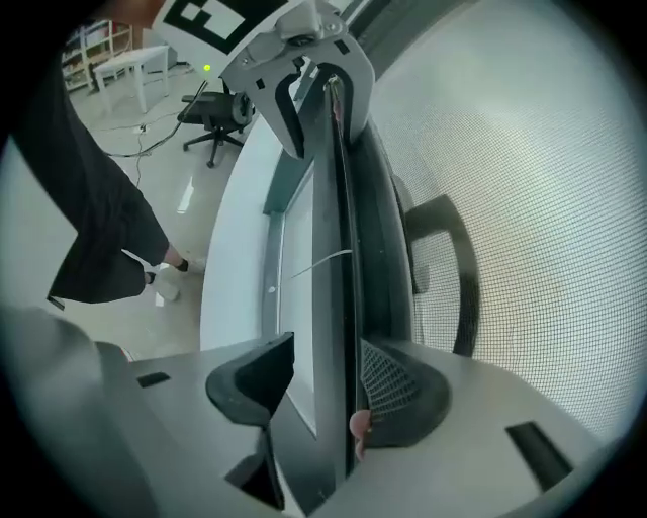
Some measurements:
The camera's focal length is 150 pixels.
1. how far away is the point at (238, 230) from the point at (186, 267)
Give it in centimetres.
41.9
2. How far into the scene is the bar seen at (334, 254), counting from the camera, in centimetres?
11.9
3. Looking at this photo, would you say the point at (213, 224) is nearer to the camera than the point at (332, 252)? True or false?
False.
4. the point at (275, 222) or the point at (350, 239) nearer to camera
point at (350, 239)
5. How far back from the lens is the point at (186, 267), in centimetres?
71.6
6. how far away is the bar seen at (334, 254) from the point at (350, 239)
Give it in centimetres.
1.7
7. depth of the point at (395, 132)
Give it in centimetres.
15.9
